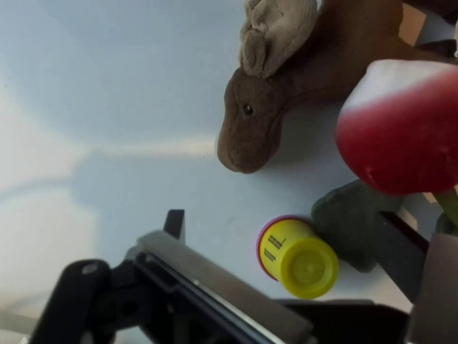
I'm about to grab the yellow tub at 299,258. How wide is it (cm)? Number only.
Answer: 3.8
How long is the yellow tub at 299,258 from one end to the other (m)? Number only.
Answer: 0.066
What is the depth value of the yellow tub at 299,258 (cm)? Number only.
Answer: 21.8
